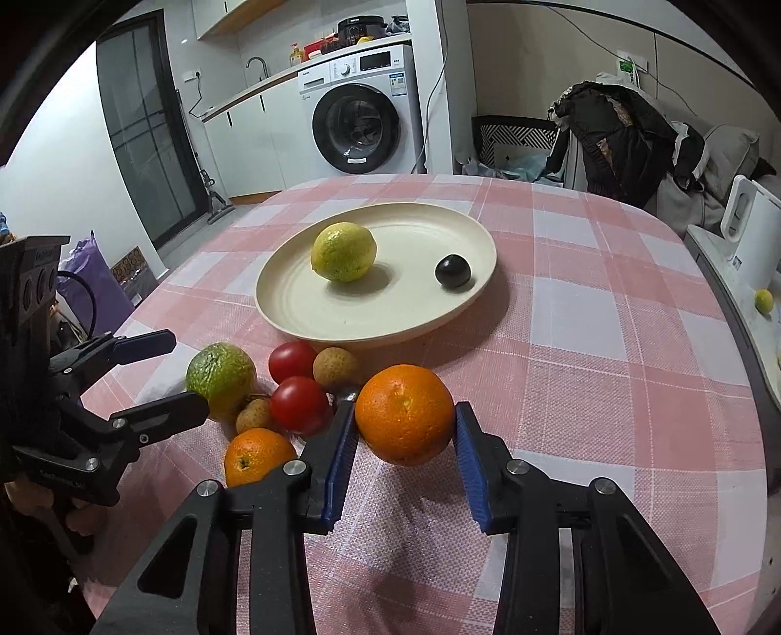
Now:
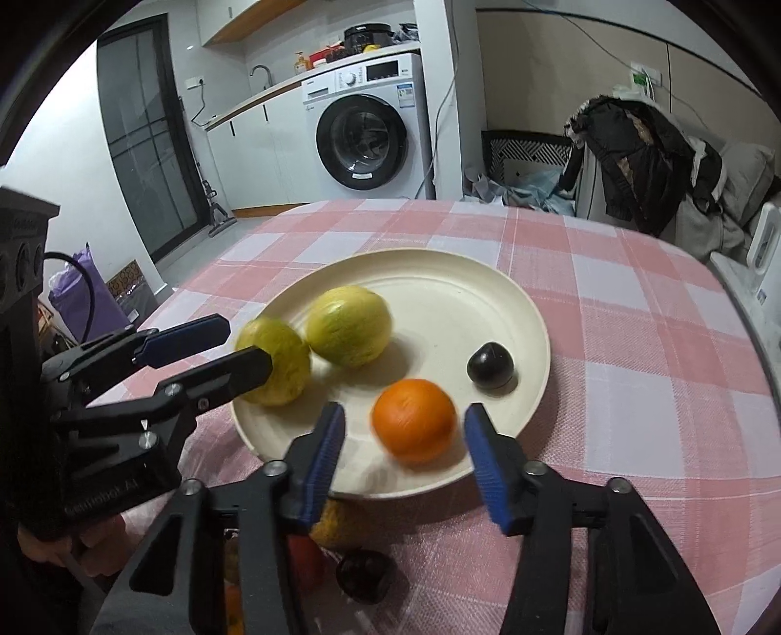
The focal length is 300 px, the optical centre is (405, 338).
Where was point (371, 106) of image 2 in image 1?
[364, 94]
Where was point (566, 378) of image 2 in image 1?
[516, 286]
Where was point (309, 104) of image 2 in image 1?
[305, 93]
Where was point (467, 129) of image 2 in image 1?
[457, 115]
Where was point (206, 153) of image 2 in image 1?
[204, 143]
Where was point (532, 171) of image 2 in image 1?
[521, 155]
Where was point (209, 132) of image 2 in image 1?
[206, 123]
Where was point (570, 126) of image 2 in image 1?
[553, 110]
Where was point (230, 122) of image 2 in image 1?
[227, 113]
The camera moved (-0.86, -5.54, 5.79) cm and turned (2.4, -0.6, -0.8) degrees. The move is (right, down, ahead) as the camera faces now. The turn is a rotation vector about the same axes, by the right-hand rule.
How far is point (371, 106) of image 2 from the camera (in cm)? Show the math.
Same point in image 1: (364, 94)
Lens distortion: too large to triangulate
Depth by eye ≈ 96.4 cm
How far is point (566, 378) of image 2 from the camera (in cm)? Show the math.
Same point in image 1: (516, 286)
Lens distortion: too large to triangulate
Depth by eye ≈ 16.6 cm
